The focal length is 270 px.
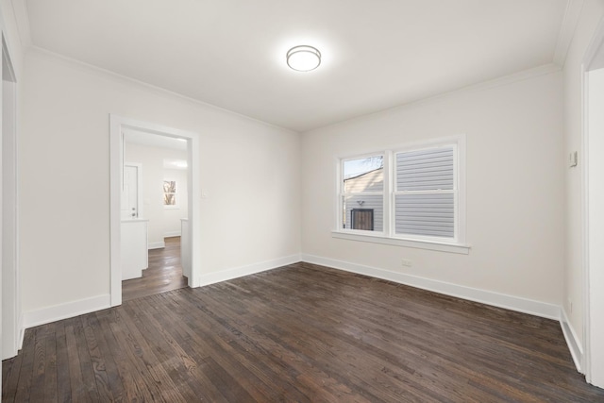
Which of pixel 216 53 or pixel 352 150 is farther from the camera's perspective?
pixel 352 150

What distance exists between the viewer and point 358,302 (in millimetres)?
3369

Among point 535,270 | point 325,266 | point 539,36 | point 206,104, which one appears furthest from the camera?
point 325,266

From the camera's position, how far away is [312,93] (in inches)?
146

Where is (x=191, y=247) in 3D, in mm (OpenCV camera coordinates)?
(-1647, 687, 4031)

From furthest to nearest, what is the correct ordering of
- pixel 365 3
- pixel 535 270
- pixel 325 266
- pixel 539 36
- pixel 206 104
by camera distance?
pixel 325 266 > pixel 206 104 > pixel 535 270 > pixel 539 36 > pixel 365 3

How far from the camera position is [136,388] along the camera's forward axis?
1870mm

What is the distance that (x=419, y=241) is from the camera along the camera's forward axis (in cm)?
394

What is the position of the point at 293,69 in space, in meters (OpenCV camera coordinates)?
(-0.09, -1.42, 2.91)

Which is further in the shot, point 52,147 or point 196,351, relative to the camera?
point 52,147

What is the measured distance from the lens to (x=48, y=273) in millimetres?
2799

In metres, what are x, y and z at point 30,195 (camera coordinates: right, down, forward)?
(-2.70, -0.06, 2.71)

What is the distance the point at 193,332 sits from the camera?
2631mm

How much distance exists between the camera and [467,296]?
347 centimetres

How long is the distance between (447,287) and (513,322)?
33.9 inches

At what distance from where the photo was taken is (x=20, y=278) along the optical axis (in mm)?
2545

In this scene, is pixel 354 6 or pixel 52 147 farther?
pixel 52 147

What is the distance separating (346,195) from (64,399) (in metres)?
4.31

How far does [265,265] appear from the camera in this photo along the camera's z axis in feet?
16.2

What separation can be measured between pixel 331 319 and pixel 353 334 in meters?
0.36

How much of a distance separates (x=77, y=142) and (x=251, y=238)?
107 inches

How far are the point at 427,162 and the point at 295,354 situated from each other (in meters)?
3.16

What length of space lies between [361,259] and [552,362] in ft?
8.84
